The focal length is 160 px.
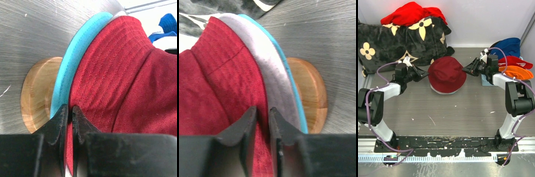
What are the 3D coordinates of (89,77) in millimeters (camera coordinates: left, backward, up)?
(0, -151, 11)

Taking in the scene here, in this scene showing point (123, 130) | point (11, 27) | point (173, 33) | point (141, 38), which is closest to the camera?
point (123, 130)

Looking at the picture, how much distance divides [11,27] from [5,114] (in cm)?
12.4

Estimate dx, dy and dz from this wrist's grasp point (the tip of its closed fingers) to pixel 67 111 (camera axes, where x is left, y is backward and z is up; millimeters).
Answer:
(-2, 18, -1)

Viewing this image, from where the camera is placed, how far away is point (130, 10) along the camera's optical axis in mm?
781

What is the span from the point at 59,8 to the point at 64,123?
11.22 inches

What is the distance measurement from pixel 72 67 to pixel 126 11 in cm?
74.3

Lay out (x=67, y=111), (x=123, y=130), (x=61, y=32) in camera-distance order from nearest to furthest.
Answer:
1. (x=67, y=111)
2. (x=123, y=130)
3. (x=61, y=32)

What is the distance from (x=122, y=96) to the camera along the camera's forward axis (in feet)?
0.517

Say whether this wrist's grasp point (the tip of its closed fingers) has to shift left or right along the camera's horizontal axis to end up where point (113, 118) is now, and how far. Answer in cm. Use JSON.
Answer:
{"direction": "right", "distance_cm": 4.2}

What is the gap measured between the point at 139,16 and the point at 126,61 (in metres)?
0.737

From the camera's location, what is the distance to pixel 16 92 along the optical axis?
22.8cm

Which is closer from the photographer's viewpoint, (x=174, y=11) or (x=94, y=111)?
(x=94, y=111)

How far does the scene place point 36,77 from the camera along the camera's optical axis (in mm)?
235

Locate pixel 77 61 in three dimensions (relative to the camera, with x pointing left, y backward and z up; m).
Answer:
(0.011, -0.156, 0.026)

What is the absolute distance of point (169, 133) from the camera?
144 millimetres

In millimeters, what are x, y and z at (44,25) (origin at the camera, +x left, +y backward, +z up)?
(79, -277, 112)

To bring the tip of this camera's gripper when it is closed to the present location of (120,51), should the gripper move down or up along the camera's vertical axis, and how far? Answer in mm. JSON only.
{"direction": "up", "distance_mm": 56}

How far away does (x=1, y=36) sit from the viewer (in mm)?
203

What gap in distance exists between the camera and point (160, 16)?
75.5 cm

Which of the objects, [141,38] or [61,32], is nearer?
[141,38]

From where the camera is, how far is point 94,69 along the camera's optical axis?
0.503 ft

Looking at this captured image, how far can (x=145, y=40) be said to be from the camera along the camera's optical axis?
19.6 cm

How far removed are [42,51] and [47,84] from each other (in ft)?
0.209

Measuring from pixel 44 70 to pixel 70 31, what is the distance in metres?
0.147

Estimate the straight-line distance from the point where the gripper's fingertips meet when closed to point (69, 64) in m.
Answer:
0.042

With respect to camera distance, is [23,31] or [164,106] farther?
[23,31]
